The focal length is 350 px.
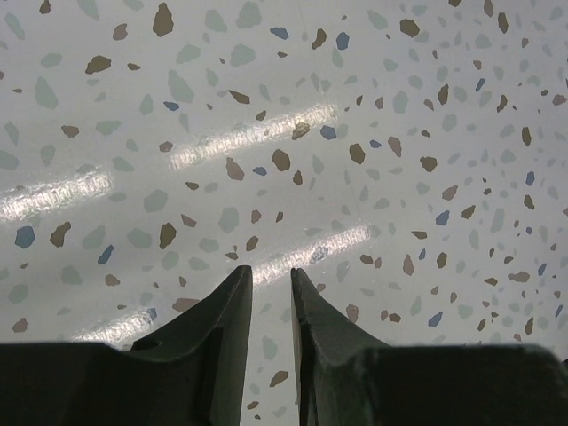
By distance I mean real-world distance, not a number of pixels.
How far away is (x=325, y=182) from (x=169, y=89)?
0.480 ft

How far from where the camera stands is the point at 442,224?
0.34 meters

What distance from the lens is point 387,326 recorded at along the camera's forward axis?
1.088ft

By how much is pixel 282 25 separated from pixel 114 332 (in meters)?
0.28

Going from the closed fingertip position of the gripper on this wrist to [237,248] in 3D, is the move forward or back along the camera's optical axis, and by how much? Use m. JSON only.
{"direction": "forward", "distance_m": 0.138}

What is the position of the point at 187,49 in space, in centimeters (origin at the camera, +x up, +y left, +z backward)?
(12.9, 7.9, -26.5)

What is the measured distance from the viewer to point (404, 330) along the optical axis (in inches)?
13.28

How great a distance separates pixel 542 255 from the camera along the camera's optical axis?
1.261 feet

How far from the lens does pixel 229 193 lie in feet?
0.92

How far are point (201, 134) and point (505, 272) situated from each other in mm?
342

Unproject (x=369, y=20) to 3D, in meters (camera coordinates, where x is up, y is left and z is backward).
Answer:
(0.175, -0.072, -0.308)

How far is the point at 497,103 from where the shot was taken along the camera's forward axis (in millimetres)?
354

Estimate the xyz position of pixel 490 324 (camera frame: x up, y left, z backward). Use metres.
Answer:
(-0.117, -0.216, -0.368)

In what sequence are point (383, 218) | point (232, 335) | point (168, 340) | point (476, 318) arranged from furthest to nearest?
point (476, 318) → point (383, 218) → point (232, 335) → point (168, 340)

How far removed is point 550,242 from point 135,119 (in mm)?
443

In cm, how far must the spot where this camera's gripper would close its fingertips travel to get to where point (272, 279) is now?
15.1

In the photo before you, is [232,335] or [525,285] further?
[525,285]

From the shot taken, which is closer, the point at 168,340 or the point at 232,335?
the point at 168,340

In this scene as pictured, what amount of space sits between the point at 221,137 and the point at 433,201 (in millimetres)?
211

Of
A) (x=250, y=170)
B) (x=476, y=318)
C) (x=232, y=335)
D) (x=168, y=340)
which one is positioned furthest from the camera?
(x=476, y=318)

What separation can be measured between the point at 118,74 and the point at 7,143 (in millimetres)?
89

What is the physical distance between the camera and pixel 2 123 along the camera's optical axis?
234 mm

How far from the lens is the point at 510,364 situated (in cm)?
3.2

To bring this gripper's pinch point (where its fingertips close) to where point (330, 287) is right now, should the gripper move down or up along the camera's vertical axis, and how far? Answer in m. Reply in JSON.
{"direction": "down", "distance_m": 0.040}

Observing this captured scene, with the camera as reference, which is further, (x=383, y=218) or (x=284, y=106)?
(x=383, y=218)

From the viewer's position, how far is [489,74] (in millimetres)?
349

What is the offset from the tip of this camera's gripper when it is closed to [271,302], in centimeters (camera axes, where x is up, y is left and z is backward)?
(-5.0, 0.8, -14.9)
